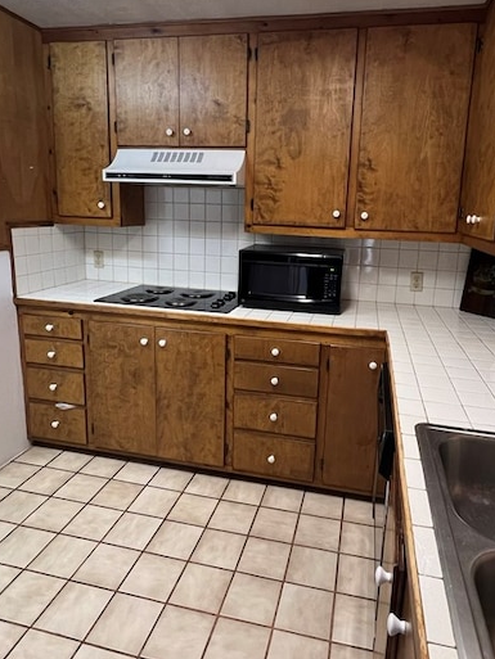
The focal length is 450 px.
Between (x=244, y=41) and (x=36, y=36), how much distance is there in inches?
46.1

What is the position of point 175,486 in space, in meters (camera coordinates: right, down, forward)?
(-0.37, 0.80, 2.46)

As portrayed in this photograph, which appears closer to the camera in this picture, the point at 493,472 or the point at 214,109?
the point at 493,472

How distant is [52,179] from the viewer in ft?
8.63

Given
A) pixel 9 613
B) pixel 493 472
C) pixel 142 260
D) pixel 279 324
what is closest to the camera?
pixel 493 472

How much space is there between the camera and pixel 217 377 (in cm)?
236

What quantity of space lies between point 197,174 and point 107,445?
5.23ft

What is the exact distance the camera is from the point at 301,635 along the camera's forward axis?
1.65 metres

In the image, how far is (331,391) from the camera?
220 cm

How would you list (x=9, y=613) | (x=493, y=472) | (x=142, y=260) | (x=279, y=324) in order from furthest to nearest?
(x=142, y=260) → (x=279, y=324) → (x=9, y=613) → (x=493, y=472)

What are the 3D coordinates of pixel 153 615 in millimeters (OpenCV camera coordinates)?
(-328, 1012, 1729)

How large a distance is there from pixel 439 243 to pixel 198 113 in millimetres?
1487

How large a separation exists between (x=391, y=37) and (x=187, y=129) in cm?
110

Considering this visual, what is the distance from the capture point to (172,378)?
95.7 inches

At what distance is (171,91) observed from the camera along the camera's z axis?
2302 mm

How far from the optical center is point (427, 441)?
3.63 ft

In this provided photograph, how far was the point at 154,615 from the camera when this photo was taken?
5.67ft

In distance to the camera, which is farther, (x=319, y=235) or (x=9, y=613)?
(x=319, y=235)

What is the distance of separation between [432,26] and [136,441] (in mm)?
2574

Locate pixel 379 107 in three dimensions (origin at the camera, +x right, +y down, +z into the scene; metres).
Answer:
(0.64, -1.08, 2.05)

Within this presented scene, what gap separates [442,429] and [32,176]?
243 centimetres

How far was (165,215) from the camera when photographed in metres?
2.82
